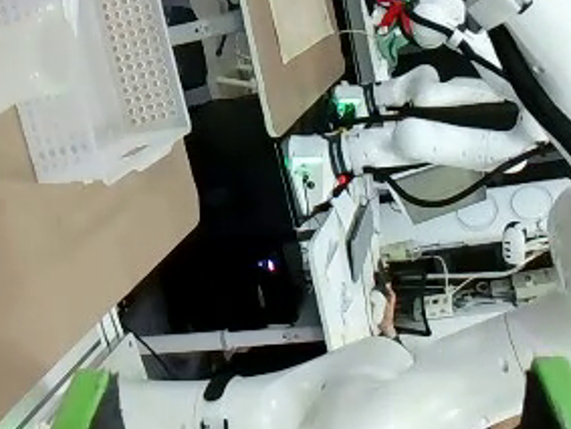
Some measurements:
Could you estimate how far the point at 87,41 is from the camera? about 2.4ft
Please identify which of the point at 352,117 and the point at 337,343 is nearest the camera. the point at 337,343
Check whether the point at 368,208 lies at a greater depth than the point at 475,272. no
What depth would a depth sensor at the camera report for the point at 45,121? about 2.0ft
What's the camera's distance to the point at 285,69? about 6.4ft
How far is the point at 45,121 to the point at 352,117? about 6.8ft
